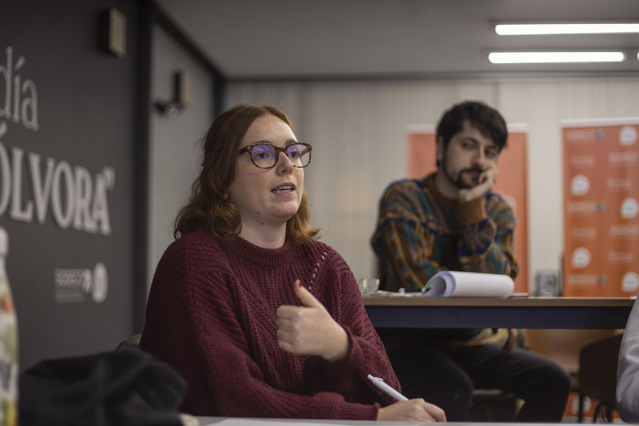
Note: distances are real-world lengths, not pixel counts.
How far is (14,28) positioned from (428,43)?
11.8ft

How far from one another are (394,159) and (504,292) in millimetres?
4410

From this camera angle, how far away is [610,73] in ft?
20.0

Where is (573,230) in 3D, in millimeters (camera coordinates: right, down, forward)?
(2347, 159, 5594)

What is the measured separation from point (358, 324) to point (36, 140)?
252 cm

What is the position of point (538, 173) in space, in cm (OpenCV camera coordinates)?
(220, -40, 608)

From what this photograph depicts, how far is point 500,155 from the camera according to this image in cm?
595

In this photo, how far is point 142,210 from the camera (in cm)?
452

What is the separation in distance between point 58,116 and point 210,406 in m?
2.84

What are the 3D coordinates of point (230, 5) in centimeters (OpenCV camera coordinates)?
(-70, -164, 479)

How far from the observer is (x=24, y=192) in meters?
3.10

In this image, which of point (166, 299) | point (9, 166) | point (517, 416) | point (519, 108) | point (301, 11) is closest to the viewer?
point (166, 299)

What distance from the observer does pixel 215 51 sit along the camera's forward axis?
5805mm

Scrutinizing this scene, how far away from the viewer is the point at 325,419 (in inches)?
43.6

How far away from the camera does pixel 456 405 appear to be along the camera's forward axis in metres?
2.10

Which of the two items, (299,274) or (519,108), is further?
(519,108)

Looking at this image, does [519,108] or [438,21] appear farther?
[519,108]

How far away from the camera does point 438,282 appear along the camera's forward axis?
1937 millimetres

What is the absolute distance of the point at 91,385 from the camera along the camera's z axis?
1.84ft

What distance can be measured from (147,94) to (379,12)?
196 cm

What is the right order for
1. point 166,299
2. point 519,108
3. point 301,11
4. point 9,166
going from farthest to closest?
point 519,108 > point 301,11 > point 9,166 > point 166,299

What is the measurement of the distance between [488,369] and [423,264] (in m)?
0.47

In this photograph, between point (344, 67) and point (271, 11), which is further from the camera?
point (344, 67)
